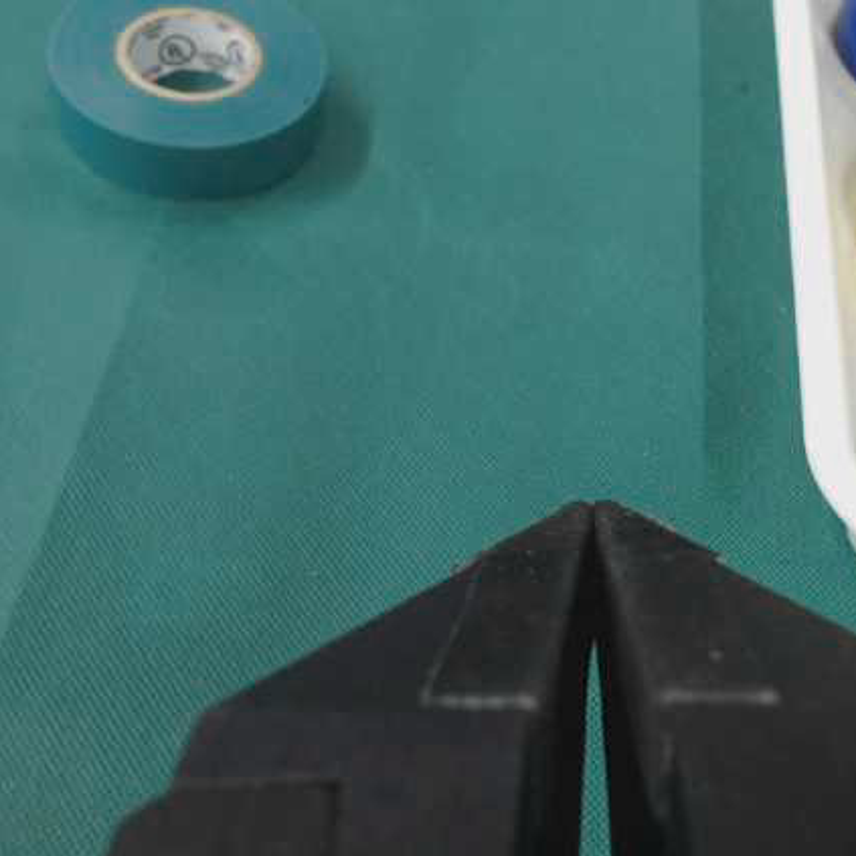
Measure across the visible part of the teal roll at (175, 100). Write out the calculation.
Actual span ≈ 6.3 cm
Edge pixels: (59, 100), (320, 100)
Apparent span = 320 − 59 = 261 px
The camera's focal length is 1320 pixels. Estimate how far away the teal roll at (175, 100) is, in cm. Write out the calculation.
Depth = focal length × actual span / apparent span = 1320 × 6.3 / 261 = 31.9 cm
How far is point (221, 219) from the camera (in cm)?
32.7
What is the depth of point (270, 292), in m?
0.316
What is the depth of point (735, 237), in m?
0.346
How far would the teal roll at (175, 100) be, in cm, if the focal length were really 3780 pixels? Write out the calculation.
Depth = focal length × actual span / apparent span = 3780 × 6.3 / 261 = 91.2 cm
